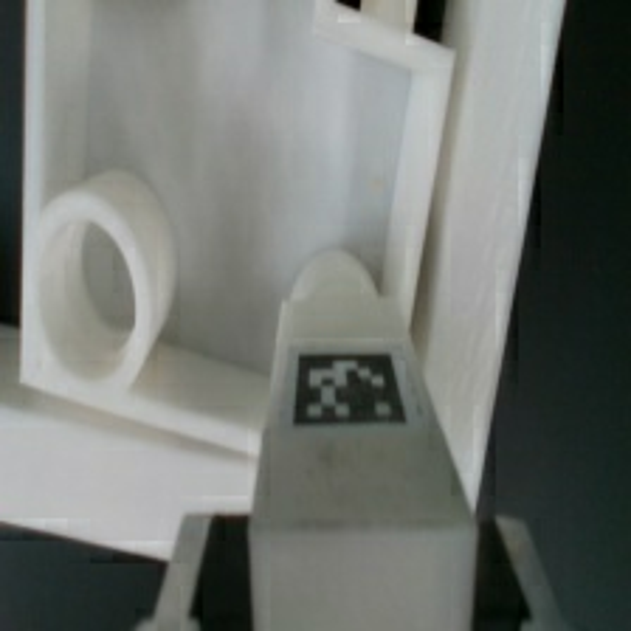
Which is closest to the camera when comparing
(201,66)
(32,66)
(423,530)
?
(423,530)

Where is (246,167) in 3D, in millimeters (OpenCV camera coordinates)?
(-24, -26, 142)

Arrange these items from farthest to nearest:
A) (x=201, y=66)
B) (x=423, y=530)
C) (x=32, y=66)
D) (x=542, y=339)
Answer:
(x=542, y=339) → (x=201, y=66) → (x=32, y=66) → (x=423, y=530)

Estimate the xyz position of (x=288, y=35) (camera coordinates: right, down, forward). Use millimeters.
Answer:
(-10, -47, 136)

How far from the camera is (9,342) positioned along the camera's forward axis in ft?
0.447

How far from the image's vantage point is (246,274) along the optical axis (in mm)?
148

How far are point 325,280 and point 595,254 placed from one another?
94 mm

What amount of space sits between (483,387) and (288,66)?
0.260ft

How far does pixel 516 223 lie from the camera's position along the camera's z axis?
11.9cm

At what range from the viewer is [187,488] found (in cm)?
12.7

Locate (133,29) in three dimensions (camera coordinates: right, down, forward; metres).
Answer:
(-0.056, -0.047, 0.134)

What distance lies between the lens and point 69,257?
13.5 cm

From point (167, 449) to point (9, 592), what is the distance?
0.089 meters

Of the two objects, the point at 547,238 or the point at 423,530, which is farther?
the point at 547,238

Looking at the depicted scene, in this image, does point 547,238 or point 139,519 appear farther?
point 547,238

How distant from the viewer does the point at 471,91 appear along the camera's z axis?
11.4 cm

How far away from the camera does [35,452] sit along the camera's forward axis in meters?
0.123

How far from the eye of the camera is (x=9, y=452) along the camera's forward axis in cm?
12.3

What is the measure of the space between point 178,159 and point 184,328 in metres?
0.031

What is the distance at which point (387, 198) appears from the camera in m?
0.146

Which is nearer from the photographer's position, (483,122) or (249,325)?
(483,122)

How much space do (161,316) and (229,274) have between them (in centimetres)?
2.3

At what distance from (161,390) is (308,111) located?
0.214 feet
